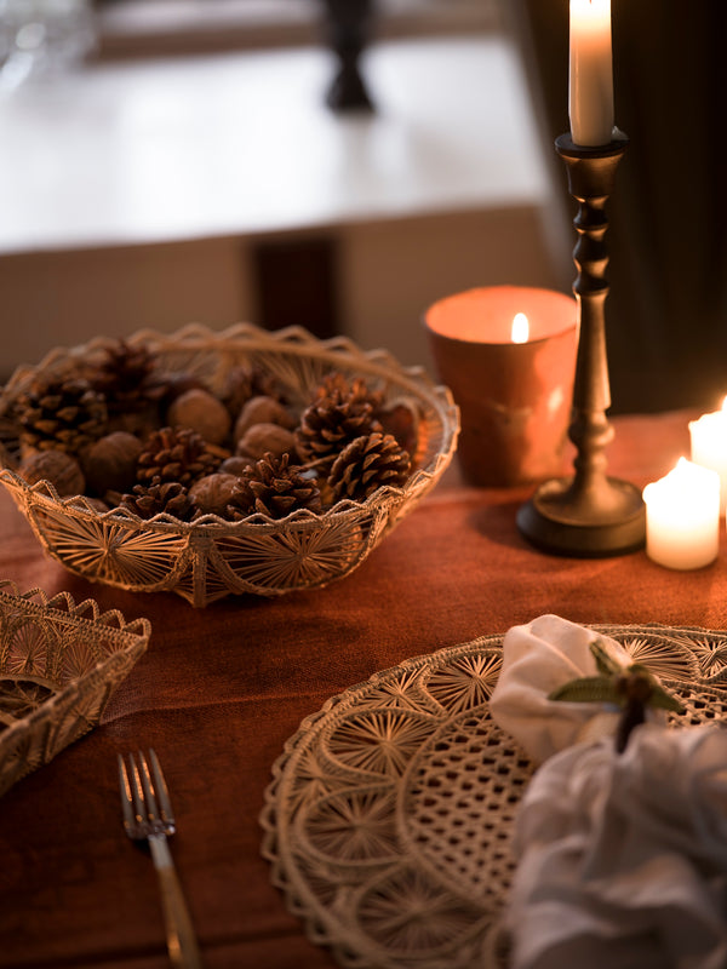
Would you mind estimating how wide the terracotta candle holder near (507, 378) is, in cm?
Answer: 7.7
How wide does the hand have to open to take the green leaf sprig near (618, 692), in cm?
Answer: 5.2
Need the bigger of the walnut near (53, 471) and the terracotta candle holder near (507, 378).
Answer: terracotta candle holder
